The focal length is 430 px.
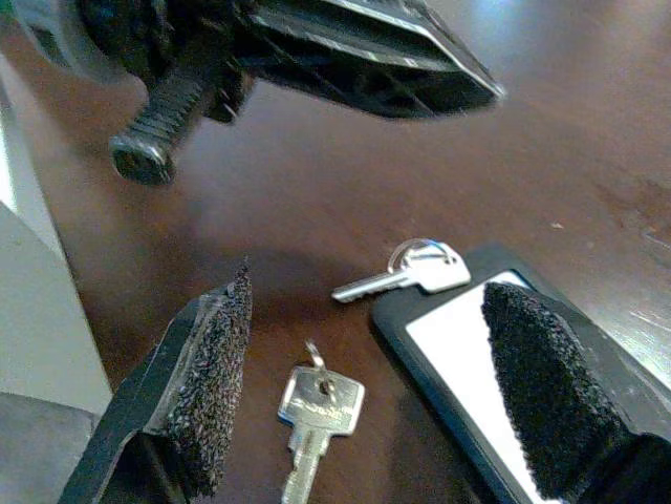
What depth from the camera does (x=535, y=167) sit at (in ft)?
0.677

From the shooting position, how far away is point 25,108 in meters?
0.292

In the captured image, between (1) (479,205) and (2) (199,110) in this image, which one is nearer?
(2) (199,110)

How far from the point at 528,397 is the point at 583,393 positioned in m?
0.019

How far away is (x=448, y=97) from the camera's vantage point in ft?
0.347

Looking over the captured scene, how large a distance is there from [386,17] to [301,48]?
0.068 feet

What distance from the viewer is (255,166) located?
23.1 centimetres

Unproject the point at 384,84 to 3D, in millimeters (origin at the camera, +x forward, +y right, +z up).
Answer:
(104, 12, 40)

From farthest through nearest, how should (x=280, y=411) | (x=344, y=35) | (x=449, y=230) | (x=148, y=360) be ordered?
(x=449, y=230) > (x=280, y=411) > (x=344, y=35) > (x=148, y=360)

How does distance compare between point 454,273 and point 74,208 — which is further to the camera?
point 74,208

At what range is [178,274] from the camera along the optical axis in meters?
0.193

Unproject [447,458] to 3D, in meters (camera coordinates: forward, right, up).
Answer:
(0.131, 0.034, -0.065)

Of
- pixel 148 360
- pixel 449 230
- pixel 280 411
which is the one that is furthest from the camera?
pixel 449 230

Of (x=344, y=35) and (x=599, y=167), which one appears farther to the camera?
(x=599, y=167)

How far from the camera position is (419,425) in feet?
0.455

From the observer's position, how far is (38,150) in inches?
10.33

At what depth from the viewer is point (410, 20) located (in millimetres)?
99

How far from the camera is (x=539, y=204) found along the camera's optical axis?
19.1 centimetres

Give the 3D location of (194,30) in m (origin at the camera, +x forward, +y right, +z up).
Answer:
(0.105, -0.035, 0.053)

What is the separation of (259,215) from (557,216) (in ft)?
0.448

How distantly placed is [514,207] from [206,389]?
162 mm

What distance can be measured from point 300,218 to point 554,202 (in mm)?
116

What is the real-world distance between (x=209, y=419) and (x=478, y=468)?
89 millimetres
